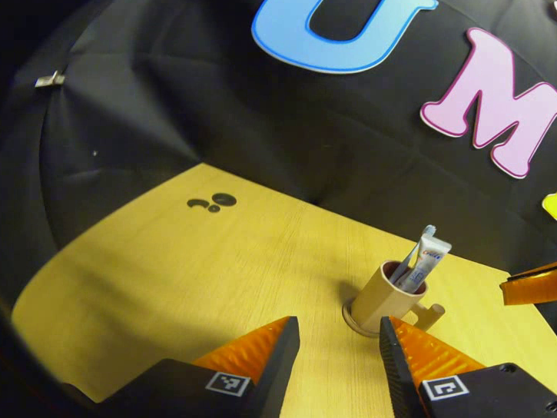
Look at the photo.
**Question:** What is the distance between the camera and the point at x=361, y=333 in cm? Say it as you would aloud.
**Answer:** Thirty centimetres.

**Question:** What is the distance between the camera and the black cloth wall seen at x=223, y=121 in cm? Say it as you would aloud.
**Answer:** Fifty-two centimetres.

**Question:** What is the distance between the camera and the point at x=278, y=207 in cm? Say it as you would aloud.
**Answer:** Fifty-seven centimetres.

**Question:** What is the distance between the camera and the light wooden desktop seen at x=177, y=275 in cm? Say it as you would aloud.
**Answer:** Thirty-two centimetres.

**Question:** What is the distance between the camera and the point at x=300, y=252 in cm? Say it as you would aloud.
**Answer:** Forty-four centimetres.

